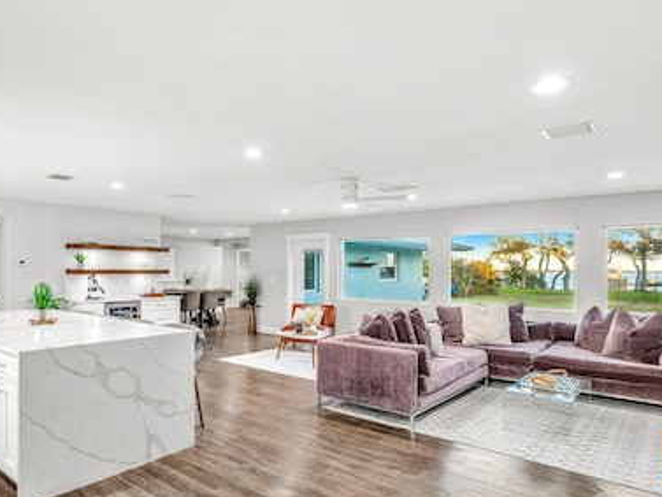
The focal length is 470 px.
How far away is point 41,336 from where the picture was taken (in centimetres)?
310

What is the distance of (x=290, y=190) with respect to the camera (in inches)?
226

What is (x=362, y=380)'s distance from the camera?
4.41 metres

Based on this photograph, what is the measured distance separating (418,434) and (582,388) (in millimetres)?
1683

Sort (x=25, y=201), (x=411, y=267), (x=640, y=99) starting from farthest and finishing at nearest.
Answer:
(x=411, y=267) → (x=25, y=201) → (x=640, y=99)

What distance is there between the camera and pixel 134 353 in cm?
306

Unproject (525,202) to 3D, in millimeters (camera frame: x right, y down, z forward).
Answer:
(2693, -616, 6925)

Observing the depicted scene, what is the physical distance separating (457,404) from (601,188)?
10.4 ft

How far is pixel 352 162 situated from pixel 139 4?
8.98 ft

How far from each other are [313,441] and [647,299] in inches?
193

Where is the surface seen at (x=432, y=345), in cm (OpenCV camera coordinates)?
(109, 108, 522)

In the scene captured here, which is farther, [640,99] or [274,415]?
[274,415]

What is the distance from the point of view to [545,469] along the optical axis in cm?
334

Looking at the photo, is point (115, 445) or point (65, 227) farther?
point (65, 227)

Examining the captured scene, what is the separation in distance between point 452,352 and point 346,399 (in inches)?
64.9

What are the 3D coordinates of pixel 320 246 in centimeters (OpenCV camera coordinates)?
(-25, -1, 904)

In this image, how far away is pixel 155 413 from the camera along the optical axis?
3.19 m

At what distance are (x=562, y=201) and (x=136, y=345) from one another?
5.87 meters

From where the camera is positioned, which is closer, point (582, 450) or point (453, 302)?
point (582, 450)

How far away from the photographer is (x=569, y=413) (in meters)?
4.73

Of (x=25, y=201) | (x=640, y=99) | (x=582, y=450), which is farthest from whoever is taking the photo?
(x=25, y=201)

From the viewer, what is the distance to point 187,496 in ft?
8.81

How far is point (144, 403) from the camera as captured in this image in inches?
123
